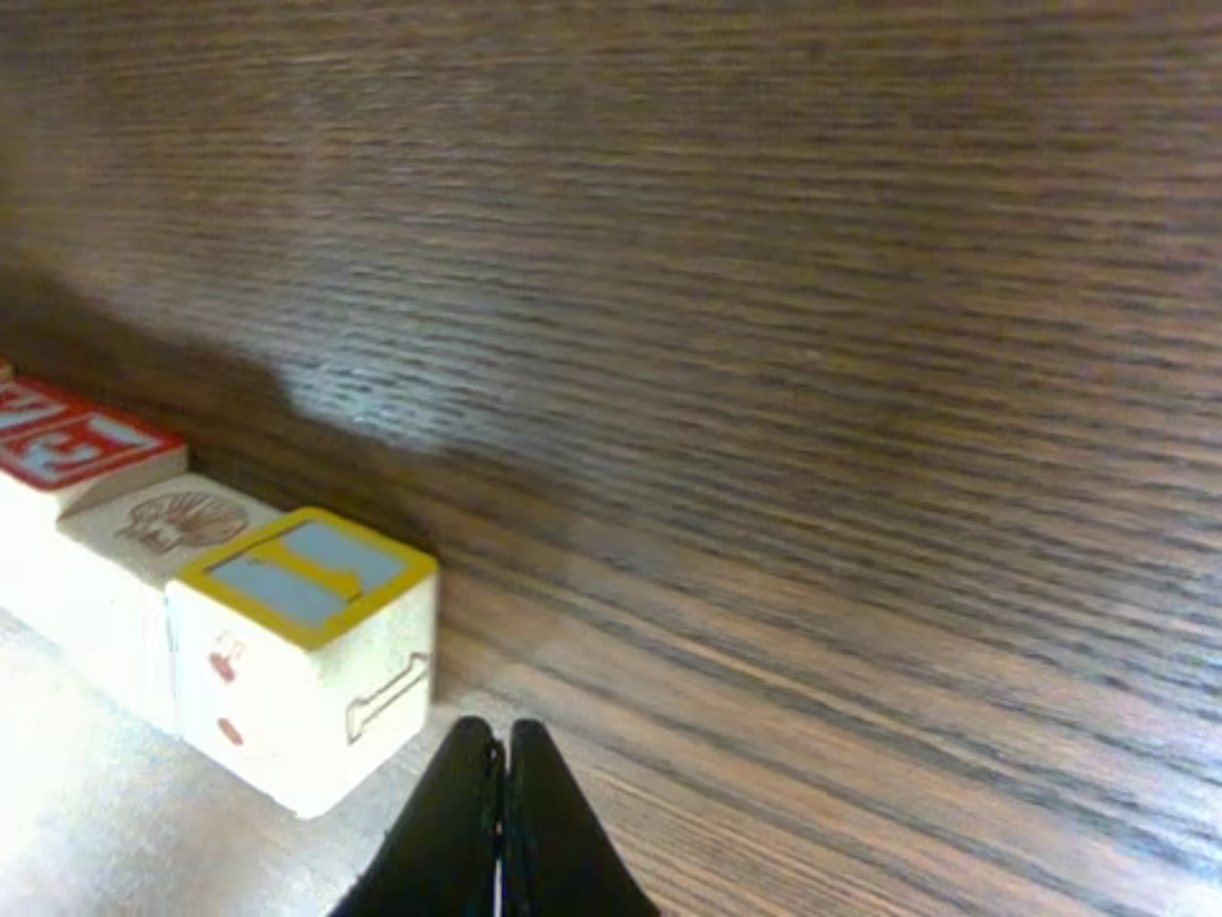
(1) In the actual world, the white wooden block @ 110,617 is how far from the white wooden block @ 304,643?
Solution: 4.4 cm
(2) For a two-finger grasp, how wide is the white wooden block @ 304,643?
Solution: 4.7 cm
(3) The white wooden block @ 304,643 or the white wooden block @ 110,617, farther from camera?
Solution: the white wooden block @ 110,617
